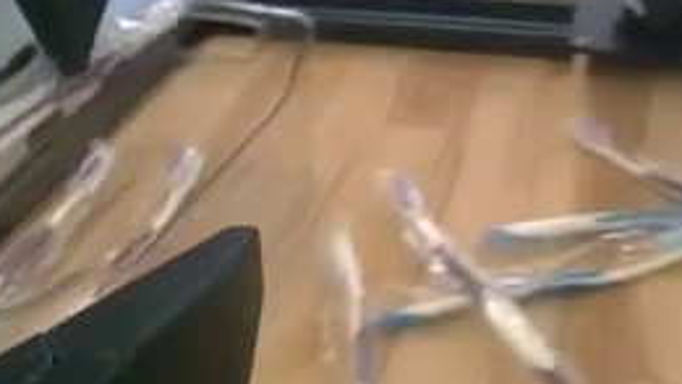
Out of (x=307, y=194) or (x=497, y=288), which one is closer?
(x=497, y=288)

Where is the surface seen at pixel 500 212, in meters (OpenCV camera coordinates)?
(0.093, 0.012, 0.485)

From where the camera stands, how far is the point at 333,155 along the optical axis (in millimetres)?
552

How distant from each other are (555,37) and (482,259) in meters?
0.235

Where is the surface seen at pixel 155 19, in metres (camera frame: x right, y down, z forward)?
(-0.144, -0.137, 0.676)

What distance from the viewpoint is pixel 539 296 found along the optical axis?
16.91 inches

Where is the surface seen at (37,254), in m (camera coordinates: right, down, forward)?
(-0.165, 0.033, 0.490)

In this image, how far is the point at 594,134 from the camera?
53.5cm

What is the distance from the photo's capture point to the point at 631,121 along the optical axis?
543 mm

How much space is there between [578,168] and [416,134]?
111 mm

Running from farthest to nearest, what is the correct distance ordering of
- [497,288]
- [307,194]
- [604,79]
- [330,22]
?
[330,22] → [604,79] → [307,194] → [497,288]

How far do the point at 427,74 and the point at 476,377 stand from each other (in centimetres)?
28.8

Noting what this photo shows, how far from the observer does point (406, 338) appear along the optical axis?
0.419m

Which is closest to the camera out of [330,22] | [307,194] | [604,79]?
[307,194]

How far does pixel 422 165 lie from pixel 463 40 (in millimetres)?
156

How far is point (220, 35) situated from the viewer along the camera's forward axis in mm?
707

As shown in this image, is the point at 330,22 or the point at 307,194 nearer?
the point at 307,194

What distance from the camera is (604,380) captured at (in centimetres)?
38.2

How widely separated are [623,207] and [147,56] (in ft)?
1.219

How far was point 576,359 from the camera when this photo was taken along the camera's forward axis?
1.292 feet

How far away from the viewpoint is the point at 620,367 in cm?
38.6

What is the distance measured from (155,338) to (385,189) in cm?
44.3
